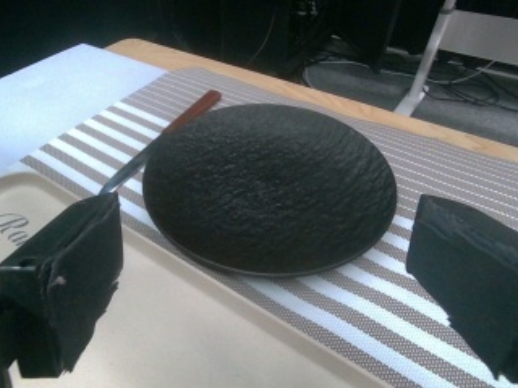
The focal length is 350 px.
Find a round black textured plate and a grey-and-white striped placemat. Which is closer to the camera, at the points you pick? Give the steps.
Round black textured plate: pixel (271, 186), depth: about 30.5 cm
Grey-and-white striped placemat: pixel (360, 306), depth: about 23.3 cm
Comparison: 23.3 < 30.5
Answer: grey-and-white striped placemat
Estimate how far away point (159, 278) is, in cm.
24.8
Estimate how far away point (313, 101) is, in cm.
46.4
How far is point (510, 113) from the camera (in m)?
1.52
